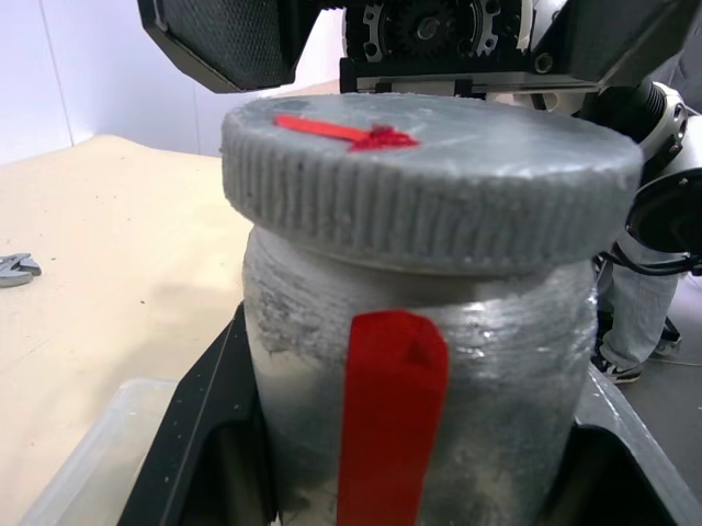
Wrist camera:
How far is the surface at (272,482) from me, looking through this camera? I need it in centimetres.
That's 6.6 centimetres.
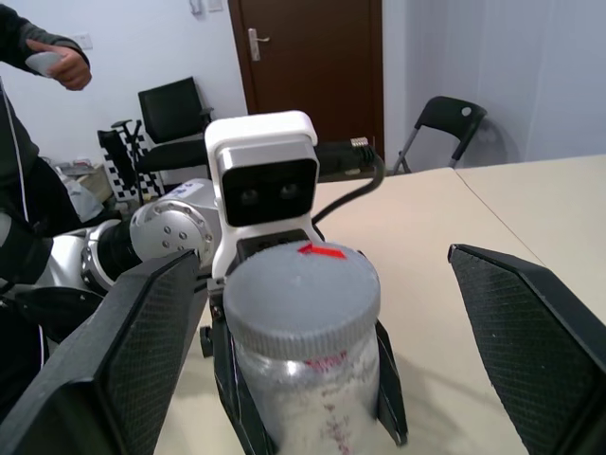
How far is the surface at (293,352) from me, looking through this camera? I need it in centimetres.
That's 9.3 centimetres.
